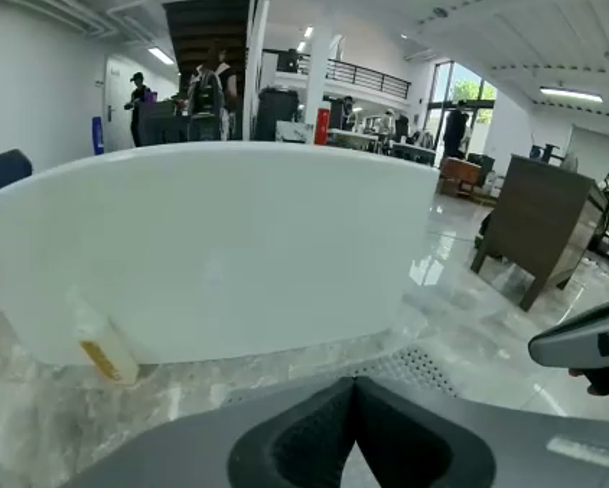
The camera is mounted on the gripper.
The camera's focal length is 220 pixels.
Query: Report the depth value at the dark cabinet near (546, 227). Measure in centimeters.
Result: 64 centimeters
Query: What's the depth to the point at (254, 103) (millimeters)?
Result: 3029 millimeters
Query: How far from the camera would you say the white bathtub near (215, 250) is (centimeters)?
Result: 46 centimeters
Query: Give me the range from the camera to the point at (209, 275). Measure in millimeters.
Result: 482 millimeters
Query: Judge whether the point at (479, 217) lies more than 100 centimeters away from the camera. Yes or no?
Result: yes
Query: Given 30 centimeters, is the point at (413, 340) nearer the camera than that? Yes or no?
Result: no
